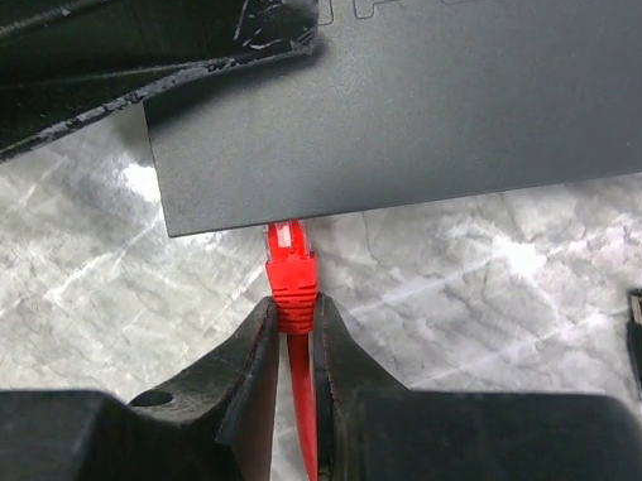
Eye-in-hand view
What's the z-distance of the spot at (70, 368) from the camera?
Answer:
159mm
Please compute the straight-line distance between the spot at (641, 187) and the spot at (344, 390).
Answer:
115mm
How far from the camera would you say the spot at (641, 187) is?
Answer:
142mm
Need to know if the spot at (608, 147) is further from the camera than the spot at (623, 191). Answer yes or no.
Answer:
no
